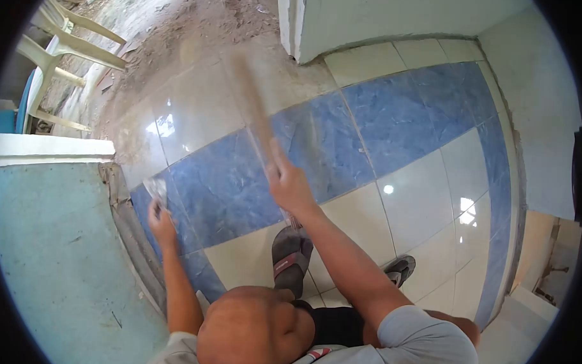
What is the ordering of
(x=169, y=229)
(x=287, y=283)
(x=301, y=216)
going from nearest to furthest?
(x=301, y=216)
(x=169, y=229)
(x=287, y=283)

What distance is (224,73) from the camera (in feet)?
1.752

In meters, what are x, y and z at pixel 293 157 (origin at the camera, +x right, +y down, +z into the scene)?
(0.007, -0.069, 0.564)

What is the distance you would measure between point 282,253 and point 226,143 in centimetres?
36.8

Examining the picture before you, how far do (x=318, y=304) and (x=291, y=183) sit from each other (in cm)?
49.2

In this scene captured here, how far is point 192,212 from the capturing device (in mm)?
573

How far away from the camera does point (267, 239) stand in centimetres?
57.8

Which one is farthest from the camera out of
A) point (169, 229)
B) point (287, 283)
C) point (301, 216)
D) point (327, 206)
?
point (327, 206)

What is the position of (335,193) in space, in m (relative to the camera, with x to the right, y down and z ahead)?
(0.131, 0.035, 0.570)

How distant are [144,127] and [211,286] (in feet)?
2.032

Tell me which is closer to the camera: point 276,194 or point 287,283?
point 276,194

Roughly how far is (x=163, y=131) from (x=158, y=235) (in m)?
0.364

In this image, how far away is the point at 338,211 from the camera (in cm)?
57.2

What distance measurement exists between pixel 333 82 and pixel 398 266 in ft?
2.085

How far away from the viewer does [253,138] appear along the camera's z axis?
0.561 m

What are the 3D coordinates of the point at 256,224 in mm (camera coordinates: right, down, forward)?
(-104, 129, 582)

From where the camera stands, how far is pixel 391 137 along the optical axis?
550 mm

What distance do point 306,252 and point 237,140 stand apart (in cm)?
38.7

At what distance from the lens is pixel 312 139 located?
55.9 cm

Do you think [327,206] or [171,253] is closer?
[171,253]

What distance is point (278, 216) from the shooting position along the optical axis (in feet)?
1.901

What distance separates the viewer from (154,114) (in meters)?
0.546
